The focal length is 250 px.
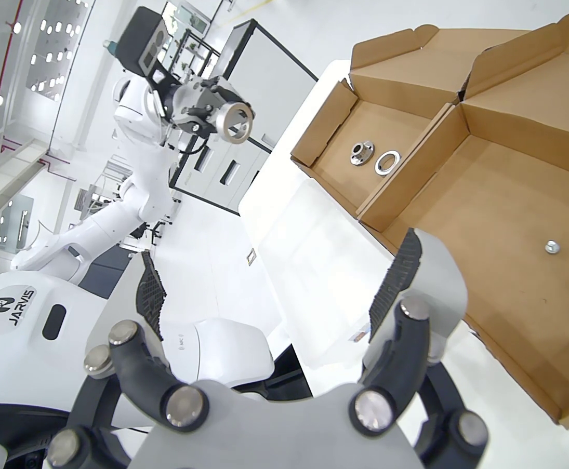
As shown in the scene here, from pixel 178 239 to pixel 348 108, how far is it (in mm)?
4274

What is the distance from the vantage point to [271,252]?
27.79 inches

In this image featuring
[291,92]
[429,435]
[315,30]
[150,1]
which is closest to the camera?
[429,435]

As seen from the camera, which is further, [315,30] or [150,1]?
[150,1]

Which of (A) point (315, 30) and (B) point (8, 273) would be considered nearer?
(B) point (8, 273)

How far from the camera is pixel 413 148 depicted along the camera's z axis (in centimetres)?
37.2

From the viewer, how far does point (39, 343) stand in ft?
1.125

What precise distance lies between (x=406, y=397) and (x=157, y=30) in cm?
39.5

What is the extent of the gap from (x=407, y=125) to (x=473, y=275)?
308mm

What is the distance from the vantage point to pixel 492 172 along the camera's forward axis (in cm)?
33.4

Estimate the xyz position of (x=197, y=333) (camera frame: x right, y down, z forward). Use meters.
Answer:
(-0.206, 0.229, 0.563)

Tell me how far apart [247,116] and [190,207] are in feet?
14.501

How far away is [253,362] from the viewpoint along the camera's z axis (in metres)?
0.564

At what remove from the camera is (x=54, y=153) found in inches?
198.31

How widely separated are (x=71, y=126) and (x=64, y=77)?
0.927 m

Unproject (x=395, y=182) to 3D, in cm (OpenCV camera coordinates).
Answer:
(16.8, -8.1, 38.8)

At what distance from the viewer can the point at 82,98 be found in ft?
15.666

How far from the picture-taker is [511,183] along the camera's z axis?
31.3 cm

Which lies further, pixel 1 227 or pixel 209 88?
pixel 1 227

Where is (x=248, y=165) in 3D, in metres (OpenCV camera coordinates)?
(-0.182, -0.309, 1.141)

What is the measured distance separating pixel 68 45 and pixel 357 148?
21.471 ft

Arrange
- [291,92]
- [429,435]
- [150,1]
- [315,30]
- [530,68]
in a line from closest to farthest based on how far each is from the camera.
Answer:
[429,435], [530,68], [291,92], [315,30], [150,1]

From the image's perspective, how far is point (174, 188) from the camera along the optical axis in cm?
106.1
